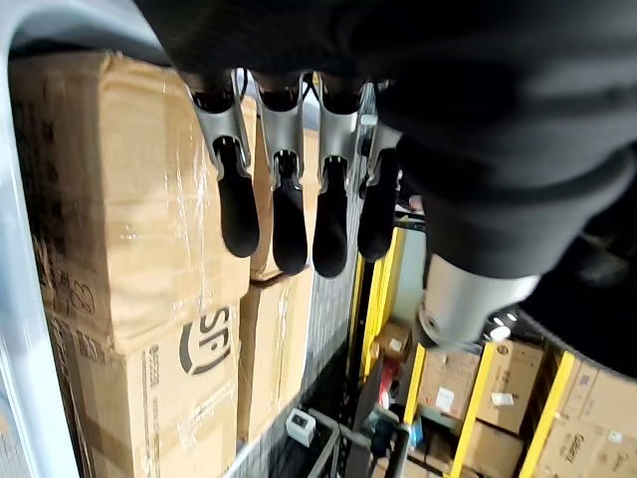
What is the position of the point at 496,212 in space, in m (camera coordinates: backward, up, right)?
(-0.071, 0.008, 0.040)

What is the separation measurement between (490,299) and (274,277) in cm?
40.5

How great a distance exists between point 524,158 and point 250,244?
4.17 inches

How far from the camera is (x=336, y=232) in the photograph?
139mm

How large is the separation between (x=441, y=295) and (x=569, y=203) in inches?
2.22

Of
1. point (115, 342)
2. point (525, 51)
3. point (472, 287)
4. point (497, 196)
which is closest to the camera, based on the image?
point (525, 51)

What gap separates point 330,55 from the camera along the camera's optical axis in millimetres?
67

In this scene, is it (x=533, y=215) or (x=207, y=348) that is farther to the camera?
(x=207, y=348)

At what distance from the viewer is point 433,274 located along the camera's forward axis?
0.12m

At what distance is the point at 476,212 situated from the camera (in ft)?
0.24

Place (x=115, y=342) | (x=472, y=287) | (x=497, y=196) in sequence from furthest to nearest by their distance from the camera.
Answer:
(x=115, y=342) → (x=472, y=287) → (x=497, y=196)

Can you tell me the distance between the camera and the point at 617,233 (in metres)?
0.15

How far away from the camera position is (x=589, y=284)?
0.16 metres

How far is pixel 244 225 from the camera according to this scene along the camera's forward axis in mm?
134

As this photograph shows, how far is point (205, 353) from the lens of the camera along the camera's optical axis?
367 mm

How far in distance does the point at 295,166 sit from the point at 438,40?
3.32 inches

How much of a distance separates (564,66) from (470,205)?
0.03m

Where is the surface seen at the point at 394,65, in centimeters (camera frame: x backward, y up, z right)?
(-6.1, 3.7, 1.4)

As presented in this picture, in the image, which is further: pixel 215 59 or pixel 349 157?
pixel 349 157

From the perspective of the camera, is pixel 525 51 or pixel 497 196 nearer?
pixel 525 51

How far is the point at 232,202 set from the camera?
131 mm

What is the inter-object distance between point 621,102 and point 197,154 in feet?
0.98

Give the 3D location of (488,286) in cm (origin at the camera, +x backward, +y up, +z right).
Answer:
(-10.6, -1.4, 5.7)
